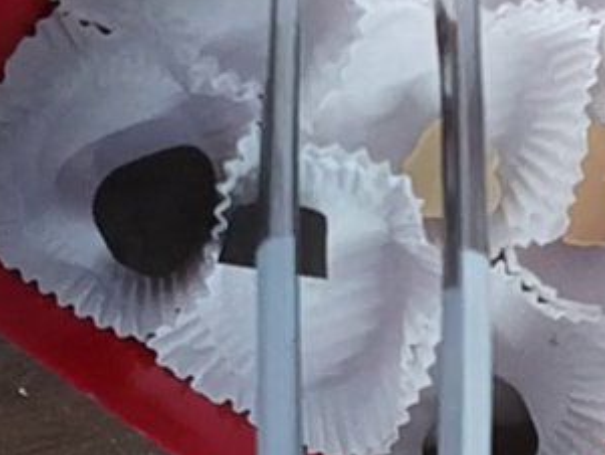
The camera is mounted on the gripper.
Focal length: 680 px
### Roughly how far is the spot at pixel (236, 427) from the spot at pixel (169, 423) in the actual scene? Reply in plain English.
Straight-line distance, the spot at pixel (236, 427) to the spot at pixel (169, 423): 0.021 m.

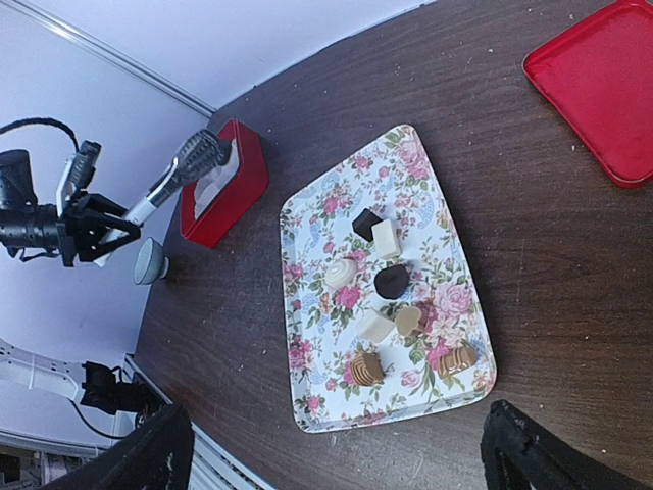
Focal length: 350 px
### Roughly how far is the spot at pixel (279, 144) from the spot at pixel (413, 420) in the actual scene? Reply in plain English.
Straight-line distance, the spot at pixel (279, 144) to the spot at pixel (413, 420): 0.471 m.

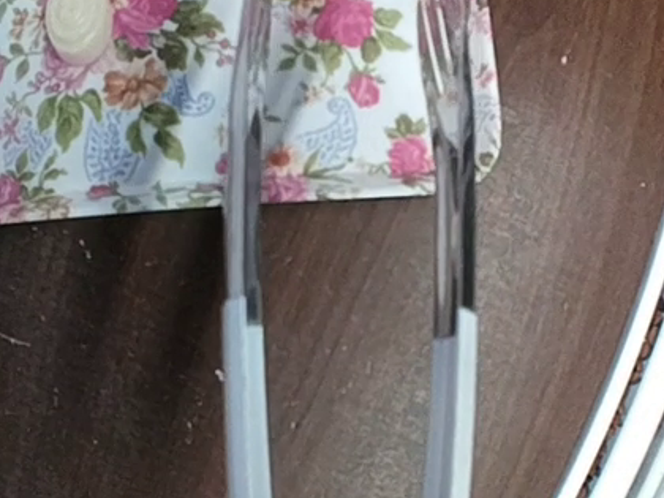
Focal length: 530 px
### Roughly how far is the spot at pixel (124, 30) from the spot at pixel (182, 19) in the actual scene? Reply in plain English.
Straight-line distance, the spot at pixel (124, 30) to the spot at pixel (182, 19): 0.024 m.

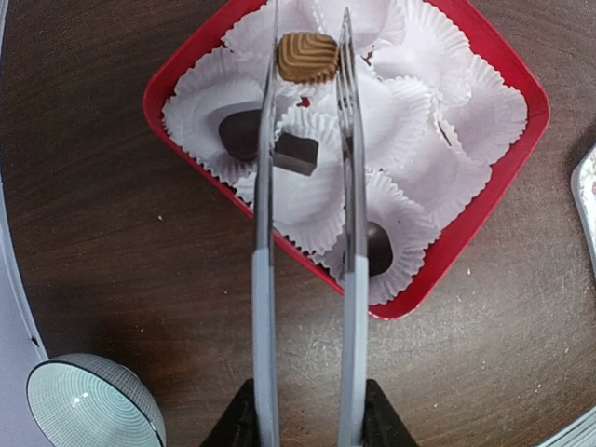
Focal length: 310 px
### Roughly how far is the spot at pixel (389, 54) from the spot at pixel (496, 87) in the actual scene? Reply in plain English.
Straight-line distance, the spot at pixel (389, 54) to the spot at pixel (496, 87): 0.080 m.

